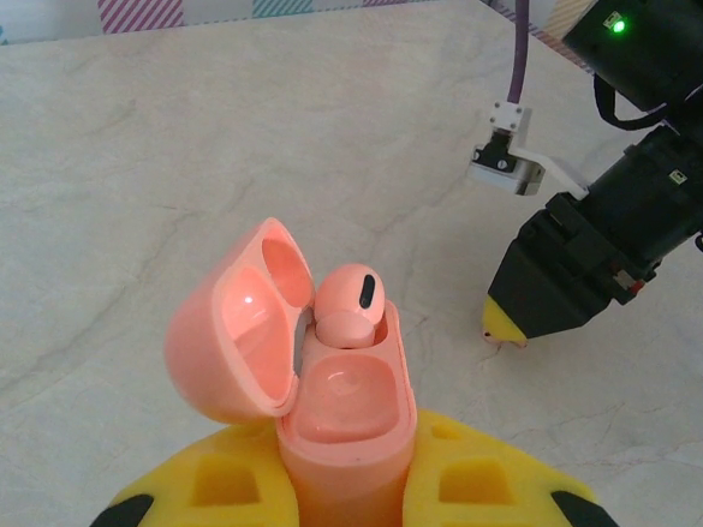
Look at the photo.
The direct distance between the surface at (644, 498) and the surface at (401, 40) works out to 0.54 meters.
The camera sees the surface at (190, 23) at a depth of 0.54 meters.
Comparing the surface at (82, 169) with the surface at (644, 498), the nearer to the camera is the surface at (644, 498).
